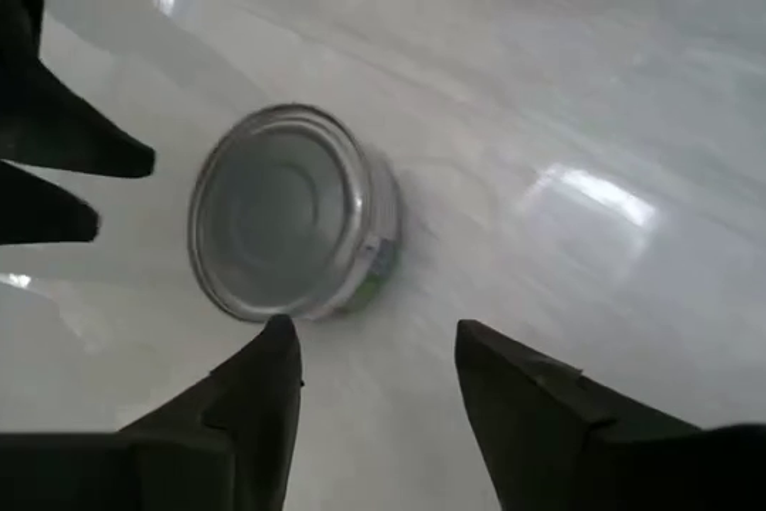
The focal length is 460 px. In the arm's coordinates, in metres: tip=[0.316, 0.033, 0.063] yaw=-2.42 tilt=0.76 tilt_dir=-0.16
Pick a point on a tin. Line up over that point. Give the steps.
Tin: pixel (291, 210)
Going straight down, the gripper lands at: (456, 340)
Offset right in the picture ~ -0.047 m
Offset up in the picture ~ 0.045 m
Picture right, in the arm's axes = (cos(yaw), sin(yaw)) = (cos(-2.42), sin(-2.42)) = (-0.751, -0.661)
Picture up, in the arm's axes = (-sin(yaw), cos(yaw)) = (0.661, -0.751)
Move = offset right * picture right + offset up * picture up = -0.047 * (-0.751, -0.661) + 0.045 * (0.661, -0.751) = (0.065, -0.003) m
Goal = tip + move = (0.316, 0.033) + (0.065, -0.003) = (0.381, 0.030) m
Distance to move = sqrt(0.065**2 + (-0.003)**2) = 0.065 m
Already lined up (within 0.02 m)? 0.065 >= 0.02, so no
